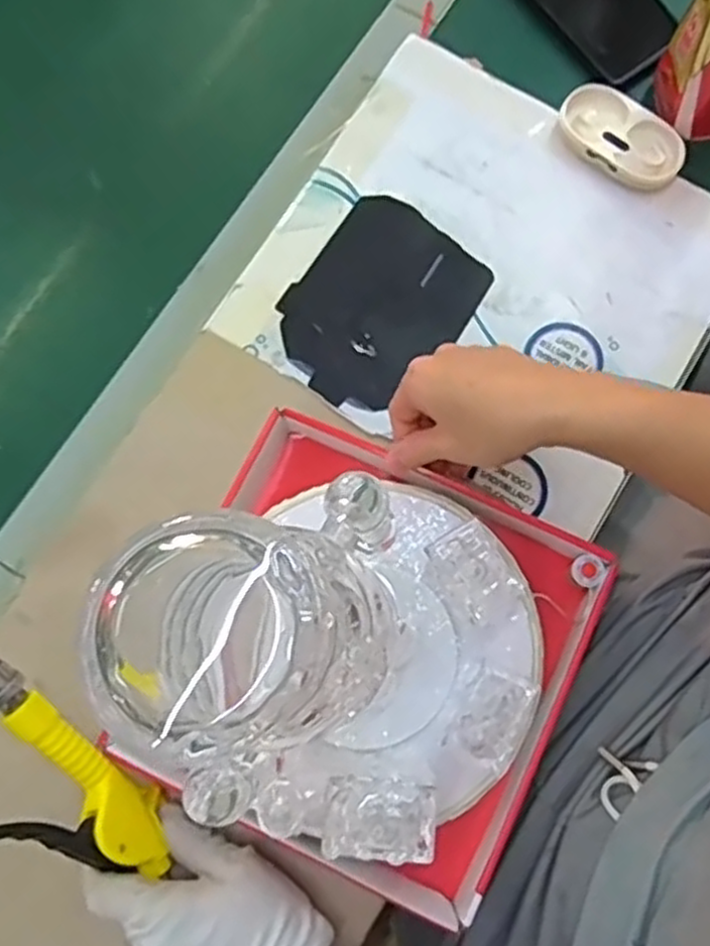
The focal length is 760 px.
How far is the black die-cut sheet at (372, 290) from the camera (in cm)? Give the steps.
Endpoints: (439, 230), (312, 389)
True size ≈ 14.6 cm
Size in pixels = √((439 − 312)² + (389 − 230)²) = 203 px
Distance = focal length × true size ÷ size in pixels = 760 × 14.6 ÷ 203 = 54.7 cm
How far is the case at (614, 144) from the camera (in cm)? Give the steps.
Endpoints: (565, 98), (676, 175)
True size ≈ 10.0 cm
Size in pixels = √((676 − 565)² + (175 − 98)²) = 135 px
Distance = focal length × true size ÷ size in pixels = 760 × 10.0 ÷ 135 = 56.3 cm
